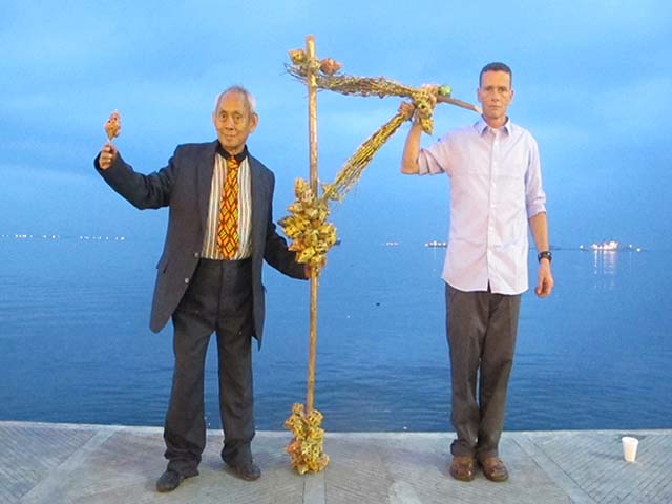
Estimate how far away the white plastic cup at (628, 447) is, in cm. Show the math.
Opposite edges: (630, 436), (630, 462)
Physical size ≈ 17.2 cm
Size in the image = 462 - 436 = 26 px
Focal length ≈ 650 px
Depth = focal length × physical size / size in the image = 650 × 17.2 / 26 = 430.0 cm
